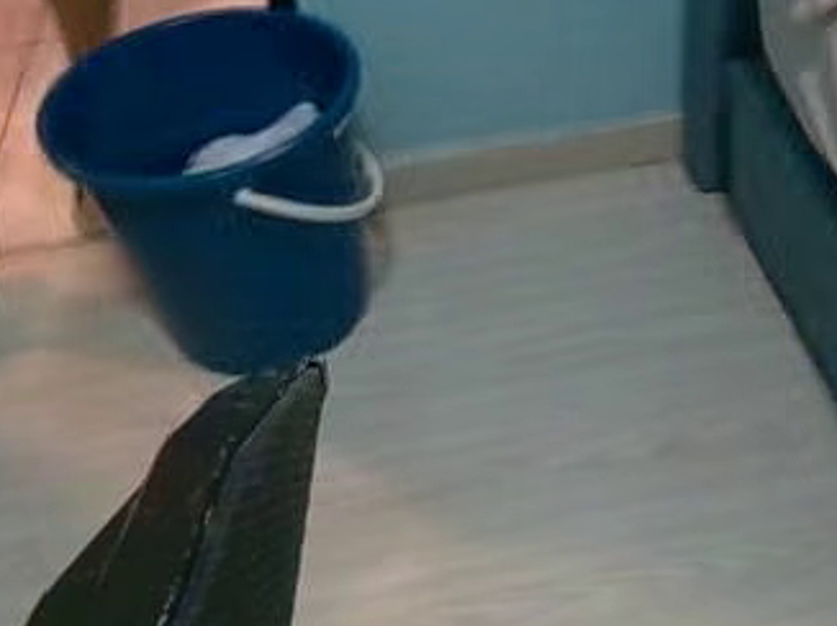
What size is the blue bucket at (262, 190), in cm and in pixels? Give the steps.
Actual span ≈ 35.6 cm
Endpoints: (149, 26), (354, 324)
Apparent span = √((354 − 149)² + (324 − 26)²) = 362 px
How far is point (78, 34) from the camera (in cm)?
121.4
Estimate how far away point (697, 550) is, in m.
0.872
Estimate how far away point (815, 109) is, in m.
0.821
